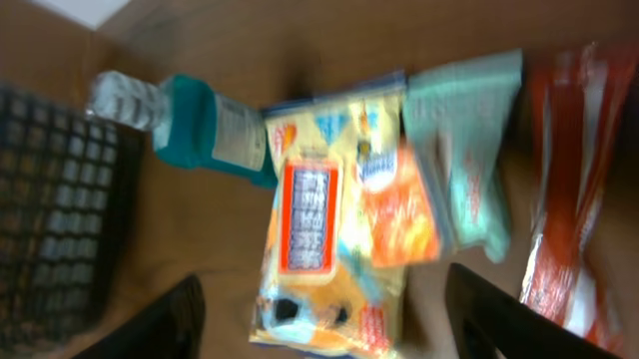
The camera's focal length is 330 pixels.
I need the distance between the fingertips and the bottle. Answer in centimetres. Digits only. 19.8
